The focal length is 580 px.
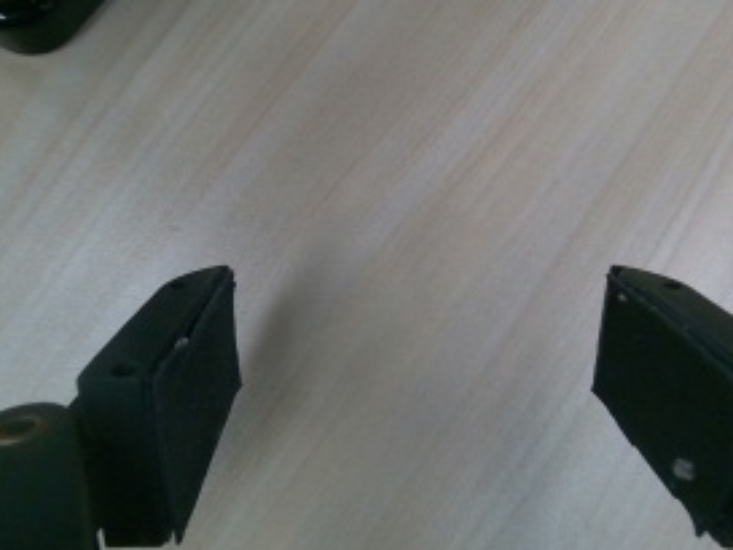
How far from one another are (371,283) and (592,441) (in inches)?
2.81

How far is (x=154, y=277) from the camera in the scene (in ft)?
0.461

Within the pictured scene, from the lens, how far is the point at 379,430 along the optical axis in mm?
146

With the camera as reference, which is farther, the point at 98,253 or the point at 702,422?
the point at 98,253

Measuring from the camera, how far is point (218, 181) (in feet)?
0.473

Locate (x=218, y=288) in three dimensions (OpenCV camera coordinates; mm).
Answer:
(-24, 2, 94)

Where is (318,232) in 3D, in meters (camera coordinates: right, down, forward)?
(-0.012, -0.011, 0.147)

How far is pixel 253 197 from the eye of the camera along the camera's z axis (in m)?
0.145

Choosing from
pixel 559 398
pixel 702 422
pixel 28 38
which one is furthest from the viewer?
pixel 559 398

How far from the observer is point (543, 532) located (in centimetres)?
15.0

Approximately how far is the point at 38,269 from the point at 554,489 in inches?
5.48

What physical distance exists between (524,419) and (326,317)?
5.8cm

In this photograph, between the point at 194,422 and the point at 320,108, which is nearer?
the point at 194,422

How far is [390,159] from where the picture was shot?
0.151m

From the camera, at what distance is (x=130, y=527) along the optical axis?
0.071 meters

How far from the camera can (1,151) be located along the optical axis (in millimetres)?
137

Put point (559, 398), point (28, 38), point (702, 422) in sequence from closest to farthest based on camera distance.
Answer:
point (702, 422) → point (28, 38) → point (559, 398)

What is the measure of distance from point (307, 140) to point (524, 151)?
58 millimetres

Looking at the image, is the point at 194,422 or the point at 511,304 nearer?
the point at 194,422

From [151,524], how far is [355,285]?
8.5cm

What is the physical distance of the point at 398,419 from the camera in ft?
0.483

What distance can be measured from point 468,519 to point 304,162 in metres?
0.099

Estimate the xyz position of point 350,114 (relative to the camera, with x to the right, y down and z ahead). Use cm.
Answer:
(-0.4, -4.1, 15.0)
